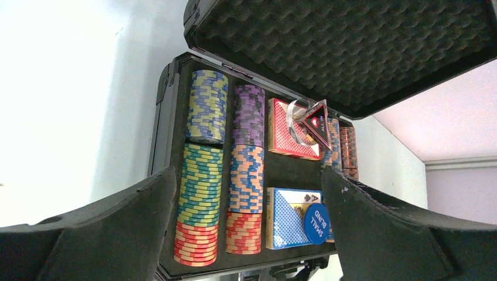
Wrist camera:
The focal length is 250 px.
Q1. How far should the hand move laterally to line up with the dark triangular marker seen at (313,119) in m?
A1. Right 0.081 m

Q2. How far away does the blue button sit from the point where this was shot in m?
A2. 0.305 m

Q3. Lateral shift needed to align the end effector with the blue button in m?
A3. Right 0.082 m

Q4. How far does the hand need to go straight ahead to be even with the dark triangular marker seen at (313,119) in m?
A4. 0.144 m

